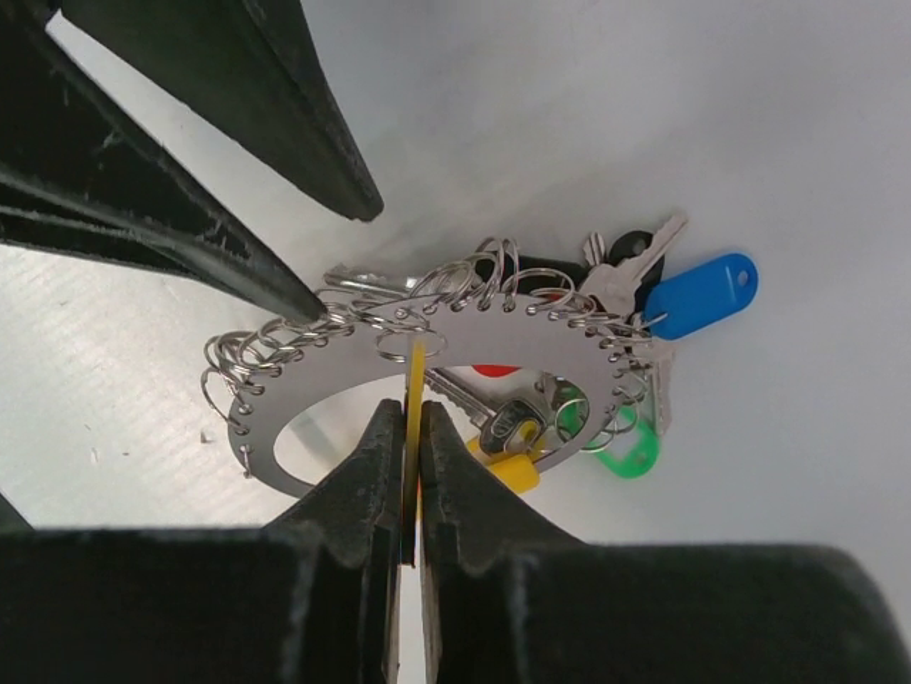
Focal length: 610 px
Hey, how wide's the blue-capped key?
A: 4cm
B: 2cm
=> B
